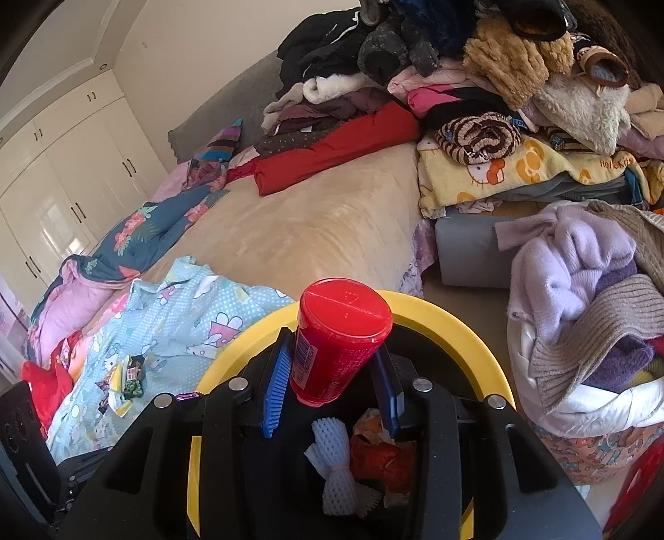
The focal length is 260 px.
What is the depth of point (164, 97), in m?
1.653
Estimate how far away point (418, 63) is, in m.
0.410
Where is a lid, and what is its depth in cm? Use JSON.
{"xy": [347, 310], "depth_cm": 8.9}
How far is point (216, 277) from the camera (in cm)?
39.7
